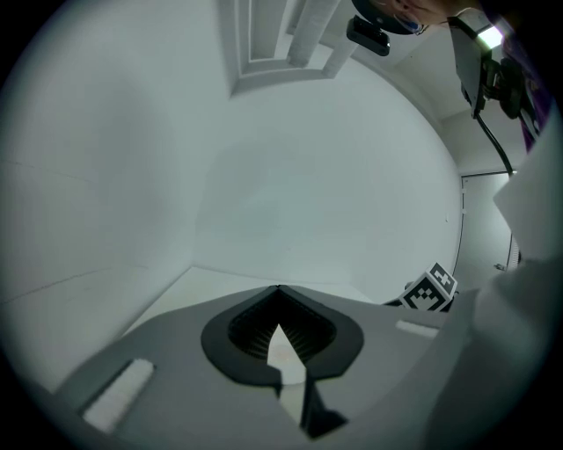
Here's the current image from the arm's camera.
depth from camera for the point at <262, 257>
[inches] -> 21.9 in
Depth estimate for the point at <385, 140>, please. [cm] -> 65.6 cm
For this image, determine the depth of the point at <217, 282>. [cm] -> 43.9 cm
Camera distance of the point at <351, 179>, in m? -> 0.615 m
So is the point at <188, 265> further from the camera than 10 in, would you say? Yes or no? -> yes
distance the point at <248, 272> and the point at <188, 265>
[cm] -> 25.6 cm
